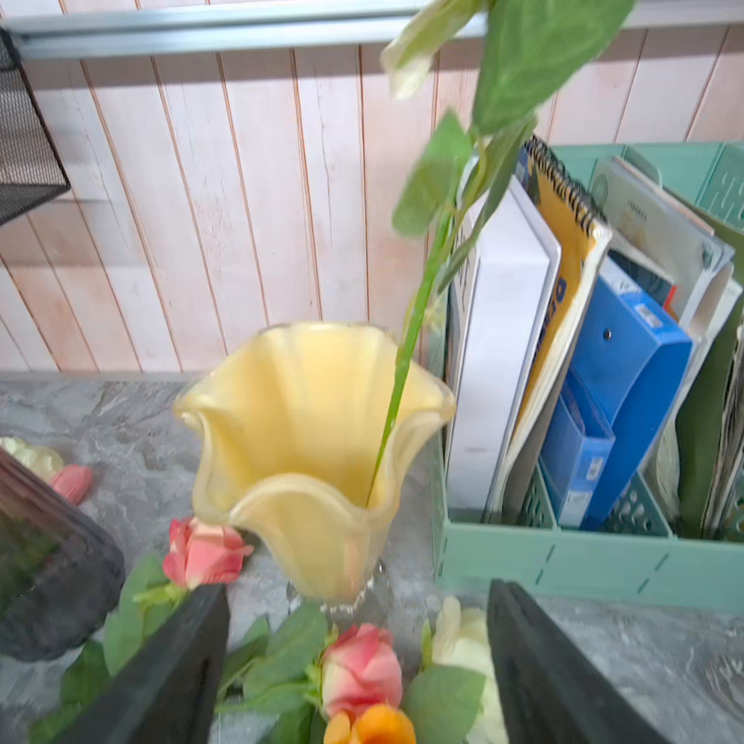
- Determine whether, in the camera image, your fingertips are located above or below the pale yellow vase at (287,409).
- below
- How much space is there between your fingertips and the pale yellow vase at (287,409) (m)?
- 0.191 m
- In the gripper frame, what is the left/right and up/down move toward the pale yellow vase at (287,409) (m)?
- 0.051 m to the left and 0.060 m down
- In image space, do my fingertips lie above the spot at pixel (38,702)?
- yes
